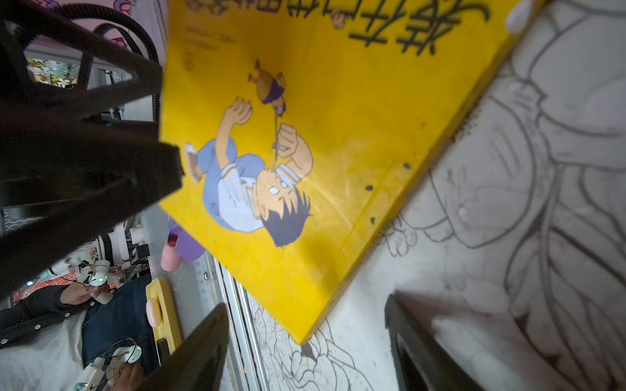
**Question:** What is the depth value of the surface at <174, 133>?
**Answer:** 0.138 metres

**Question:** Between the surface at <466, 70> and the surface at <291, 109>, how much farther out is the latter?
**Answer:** 0.033 metres

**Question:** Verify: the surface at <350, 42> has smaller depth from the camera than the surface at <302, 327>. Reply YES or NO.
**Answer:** YES

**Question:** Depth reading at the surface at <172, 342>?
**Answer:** 0.399 metres

